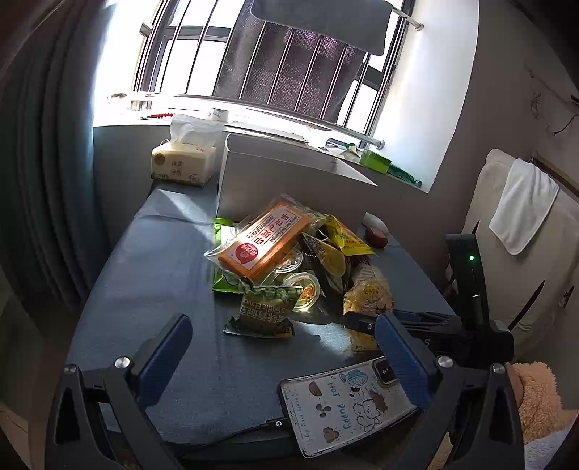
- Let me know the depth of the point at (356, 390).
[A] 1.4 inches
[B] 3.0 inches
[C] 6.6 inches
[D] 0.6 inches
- C
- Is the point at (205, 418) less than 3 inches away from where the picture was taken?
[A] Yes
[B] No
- B
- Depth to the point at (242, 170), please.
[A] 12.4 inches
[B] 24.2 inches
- A
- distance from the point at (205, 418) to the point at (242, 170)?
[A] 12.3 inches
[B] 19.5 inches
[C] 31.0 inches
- A
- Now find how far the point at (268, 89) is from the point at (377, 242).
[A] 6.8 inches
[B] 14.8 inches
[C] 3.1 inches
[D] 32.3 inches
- D
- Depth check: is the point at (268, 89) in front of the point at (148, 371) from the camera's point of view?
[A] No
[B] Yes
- A
